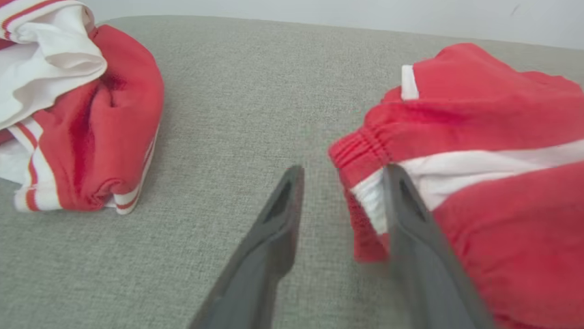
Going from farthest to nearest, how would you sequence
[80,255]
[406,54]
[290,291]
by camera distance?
[406,54] → [80,255] → [290,291]

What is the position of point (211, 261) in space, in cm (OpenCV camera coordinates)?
(-3.7, 4.6, 16.2)

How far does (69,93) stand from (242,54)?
143 millimetres

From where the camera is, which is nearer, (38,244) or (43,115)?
(38,244)

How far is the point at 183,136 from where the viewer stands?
0.733ft

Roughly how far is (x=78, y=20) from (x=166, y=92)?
6.9cm

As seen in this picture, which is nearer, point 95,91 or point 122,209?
point 122,209

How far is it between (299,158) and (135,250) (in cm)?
9.7

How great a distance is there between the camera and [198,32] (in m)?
0.357

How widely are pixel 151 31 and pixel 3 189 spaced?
21.7 cm

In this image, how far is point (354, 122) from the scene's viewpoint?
0.223m

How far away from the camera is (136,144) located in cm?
18.2

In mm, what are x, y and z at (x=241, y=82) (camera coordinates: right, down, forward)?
(-38, -64, 271)

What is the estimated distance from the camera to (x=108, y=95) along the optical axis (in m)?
0.218

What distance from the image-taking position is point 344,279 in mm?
150

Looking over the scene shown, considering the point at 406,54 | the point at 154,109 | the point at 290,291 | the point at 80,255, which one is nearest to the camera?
the point at 290,291

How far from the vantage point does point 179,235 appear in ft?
0.566

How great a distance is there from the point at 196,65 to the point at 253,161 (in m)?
0.140

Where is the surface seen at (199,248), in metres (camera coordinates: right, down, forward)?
(-0.044, 0.041, 0.167)

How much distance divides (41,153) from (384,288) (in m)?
0.190

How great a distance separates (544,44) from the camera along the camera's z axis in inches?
20.14

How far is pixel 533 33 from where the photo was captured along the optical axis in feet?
1.662

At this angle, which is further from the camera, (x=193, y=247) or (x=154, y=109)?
(x=154, y=109)
